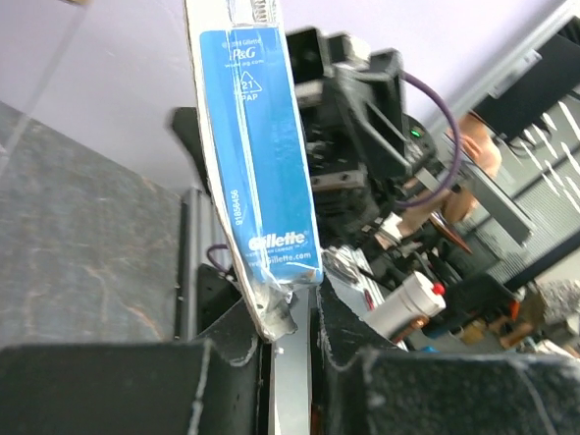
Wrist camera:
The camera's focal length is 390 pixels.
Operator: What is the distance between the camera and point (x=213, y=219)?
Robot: roughly 717 millimetres
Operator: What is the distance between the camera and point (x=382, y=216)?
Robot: roughly 370 millimetres
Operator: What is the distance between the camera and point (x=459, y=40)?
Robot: roughly 675 millimetres
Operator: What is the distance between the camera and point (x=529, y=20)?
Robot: roughly 668 millimetres
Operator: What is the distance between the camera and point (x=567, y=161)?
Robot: roughly 3818 millimetres
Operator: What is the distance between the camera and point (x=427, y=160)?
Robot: roughly 337 millimetres
